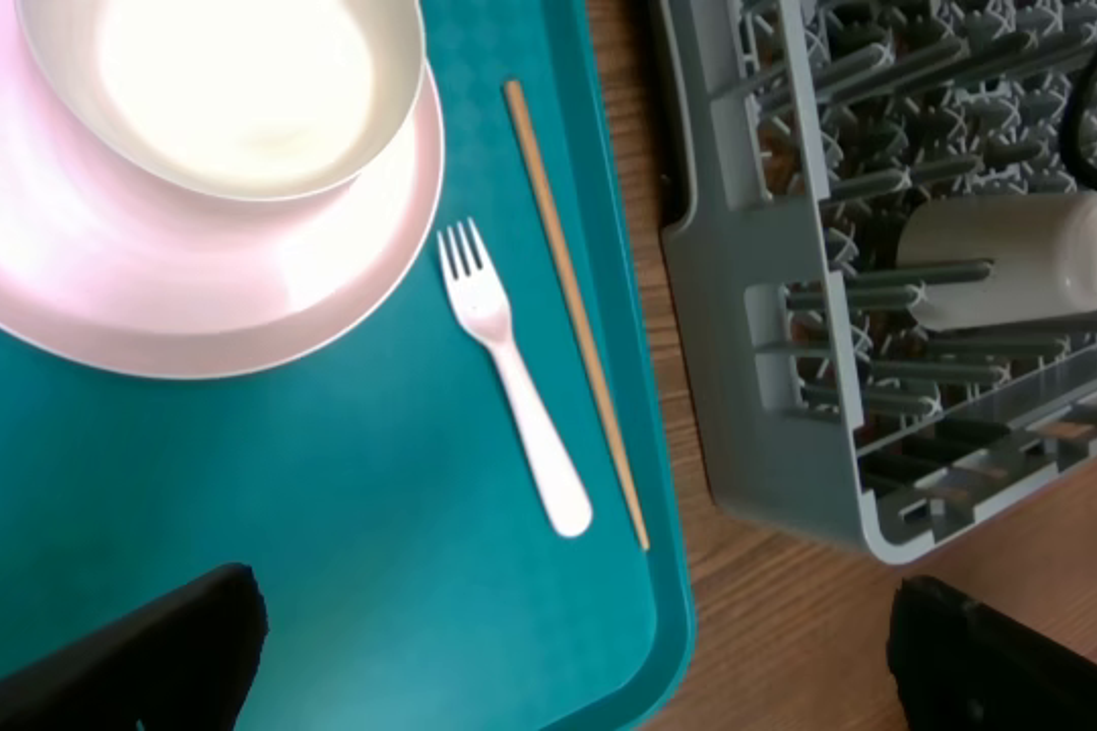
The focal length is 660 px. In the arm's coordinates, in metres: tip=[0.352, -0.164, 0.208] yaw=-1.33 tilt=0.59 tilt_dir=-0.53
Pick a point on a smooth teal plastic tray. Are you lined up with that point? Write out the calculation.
Smooth teal plastic tray: at (326, 470)
Spot straight below the gripper: (368, 424)
Offset right in the image ≈ -0.017 m
Offset up in the image ≈ -0.019 m
Image right, in the arm's axes = (cos(yaw), sin(yaw)) = (cos(-1.33), sin(-1.33)) = (0.238, -0.971)
Image up, in the arm's axes = (-sin(yaw), cos(yaw)) = (0.971, 0.238)
Move = offset right × image right + offset up × image up = -0.017 × (0.238, -0.971) + (-0.019) × (0.971, 0.238) = (-0.022, 0.012) m
New position = tip + move = (0.352, -0.164) + (-0.022, 0.012) = (0.330, -0.152) m
Distance to move = √((-0.022)² + 0.012²) = 0.025 m
Lined up (within 0.02 m)? 0.025 ≥ 0.02, so no
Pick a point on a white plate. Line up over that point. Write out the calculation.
White plate: at (163, 283)
Spot straight below the gripper: (368, 424)
Offset right in the image ≈ -0.075 m
Offset up in the image ≈ 0.059 m
Image right, in the arm's axes = (cos(yaw), sin(yaw)) = (cos(-1.33), sin(-1.33)) = (0.238, -0.971)
Image up, in the arm's axes = (-sin(yaw), cos(yaw)) = (0.971, 0.238)
Move = offset right × image right + offset up × image up = -0.075 × (0.238, -0.971) + 0.059 × (0.971, 0.238) = (0.039, 0.087) m
New position = tip + move = (0.352, -0.164) + (0.039, 0.087) = (0.391, -0.077) m
Distance to move = √(0.039² + 0.087²) = 0.095 m
Lined up before the move (within 0.02 m)? 0.095 ≥ 0.02, so no
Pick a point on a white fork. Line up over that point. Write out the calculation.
White fork: at (480, 303)
Spot straight below the gripper: (368, 424)
Offset right in the image ≈ 0.048 m
Offset up in the image ≈ 0.054 m
Image right, in the arm's axes = (cos(yaw), sin(yaw)) = (cos(-1.33), sin(-1.33)) = (0.238, -0.971)
Image up, in the arm's axes = (-sin(yaw), cos(yaw)) = (0.971, 0.238)
Move = offset right × image right + offset up × image up = 0.048 × (0.238, -0.971) + 0.054 × (0.971, 0.238) = (0.064, -0.034) m
New position = tip + move = (0.352, -0.164) + (0.064, -0.034) = (0.416, -0.198) m
Distance to move = √(0.064² + (-0.034)²) = 0.072 m
Lined up before the move (within 0.02 m)? 0.072 ≥ 0.02, so no
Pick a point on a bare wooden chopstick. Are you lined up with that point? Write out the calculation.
Bare wooden chopstick: at (521, 112)
Spot straight below the gripper: (368, 424)
Offset right in the image ≈ 0.068 m
Offset up in the image ≈ 0.141 m
Image right, in the arm's axes = (cos(yaw), sin(yaw)) = (cos(-1.33), sin(-1.33)) = (0.238, -0.971)
Image up, in the arm's axes = (-sin(yaw), cos(yaw)) = (0.971, 0.238)
Move = offset right × image right + offset up × image up = 0.068 × (0.238, -0.971) + 0.141 × (0.971, 0.238) = (0.153, -0.032) m
New position = tip + move = (0.352, -0.164) + (0.153, -0.032) = (0.505, -0.196) m
Distance to move = √(0.153² + (-0.032)²) = 0.156 m
Lined up (within 0.02 m)? 0.156 ≥ 0.02, so no
